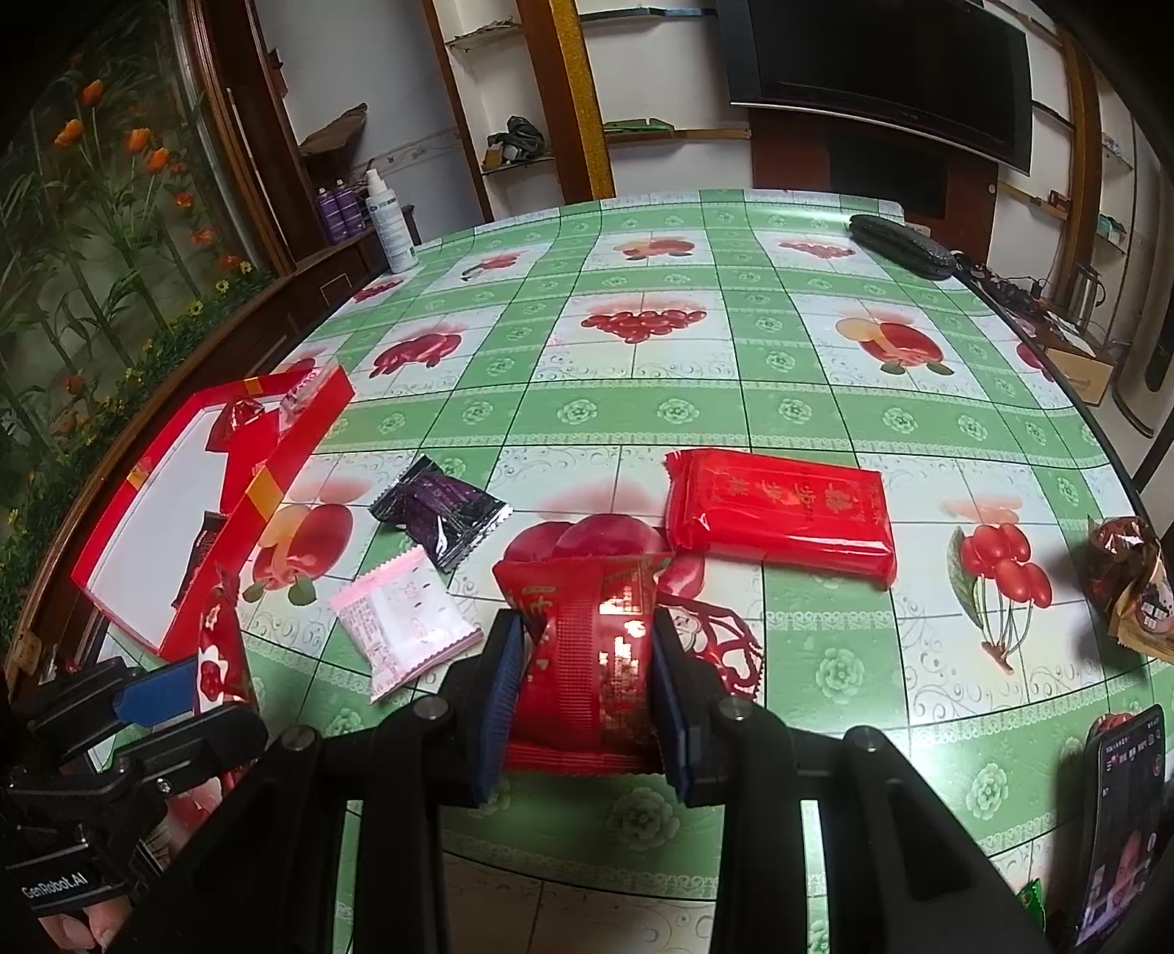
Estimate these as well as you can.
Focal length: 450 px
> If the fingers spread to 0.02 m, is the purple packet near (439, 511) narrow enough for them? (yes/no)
No.
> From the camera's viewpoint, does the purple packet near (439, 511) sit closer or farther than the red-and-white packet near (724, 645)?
farther
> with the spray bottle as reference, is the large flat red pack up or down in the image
down
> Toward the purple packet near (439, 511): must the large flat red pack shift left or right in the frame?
left
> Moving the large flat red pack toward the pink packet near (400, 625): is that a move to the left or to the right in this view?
left
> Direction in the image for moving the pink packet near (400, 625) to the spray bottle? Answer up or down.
up
